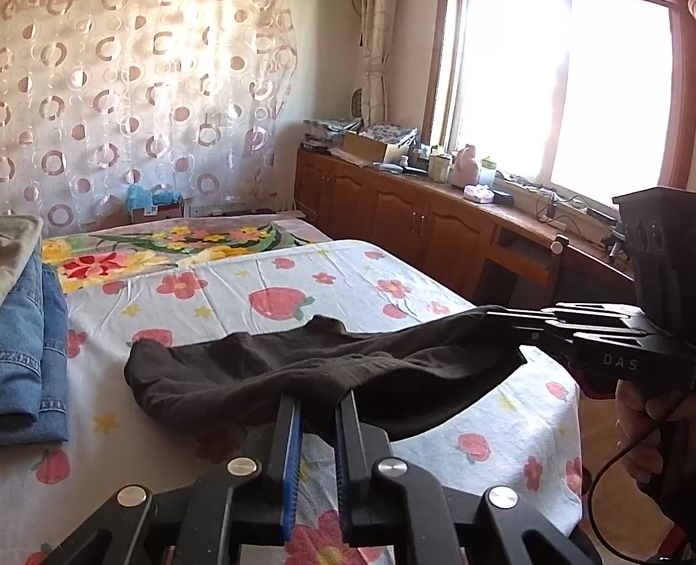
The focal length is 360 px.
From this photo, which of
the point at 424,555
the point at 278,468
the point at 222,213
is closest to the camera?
the point at 424,555

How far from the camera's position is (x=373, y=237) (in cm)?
186.4

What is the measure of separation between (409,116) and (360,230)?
771 millimetres

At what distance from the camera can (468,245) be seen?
1.453 meters

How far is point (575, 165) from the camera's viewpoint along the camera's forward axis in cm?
141.6

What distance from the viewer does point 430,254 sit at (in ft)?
5.294

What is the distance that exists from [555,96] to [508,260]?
3.029 ft

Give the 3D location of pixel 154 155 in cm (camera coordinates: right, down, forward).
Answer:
(-102.5, -71.7, 167.3)

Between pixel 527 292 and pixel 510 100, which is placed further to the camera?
pixel 510 100

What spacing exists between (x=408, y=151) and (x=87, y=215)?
1.791m

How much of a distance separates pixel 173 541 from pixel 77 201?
80.14 inches

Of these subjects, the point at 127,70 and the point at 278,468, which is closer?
the point at 278,468

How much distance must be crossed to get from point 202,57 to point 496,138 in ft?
5.321

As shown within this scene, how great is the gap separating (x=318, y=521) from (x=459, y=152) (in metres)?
1.785

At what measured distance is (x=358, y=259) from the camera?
572 mm

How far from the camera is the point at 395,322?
1.400 feet

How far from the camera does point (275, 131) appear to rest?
2.019 m

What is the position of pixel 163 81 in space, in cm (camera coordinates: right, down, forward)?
(-93.4, -108.7, 150.7)

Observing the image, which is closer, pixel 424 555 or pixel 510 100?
pixel 424 555

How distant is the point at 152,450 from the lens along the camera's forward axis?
209 millimetres

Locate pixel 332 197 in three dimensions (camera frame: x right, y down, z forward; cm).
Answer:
(-8.2, -48.6, 202.9)

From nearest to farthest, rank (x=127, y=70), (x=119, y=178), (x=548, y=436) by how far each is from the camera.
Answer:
(x=548, y=436), (x=127, y=70), (x=119, y=178)

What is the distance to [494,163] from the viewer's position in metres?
1.578
